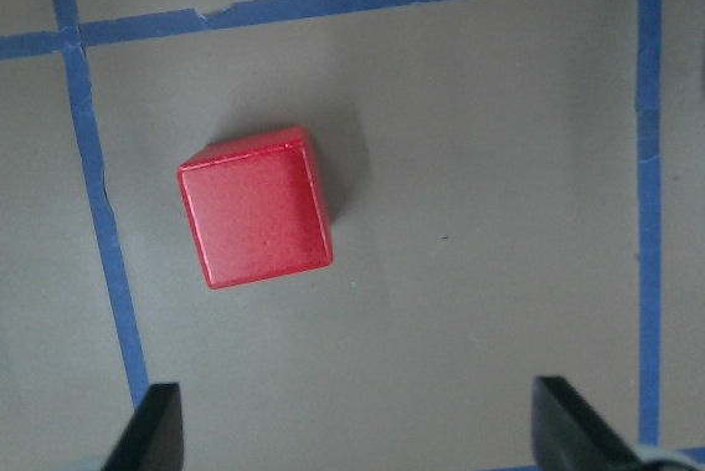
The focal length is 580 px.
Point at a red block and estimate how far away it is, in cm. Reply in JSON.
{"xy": [257, 206], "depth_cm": 20.7}
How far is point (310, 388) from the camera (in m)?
0.279
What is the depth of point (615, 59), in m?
0.245
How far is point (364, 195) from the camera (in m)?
0.259
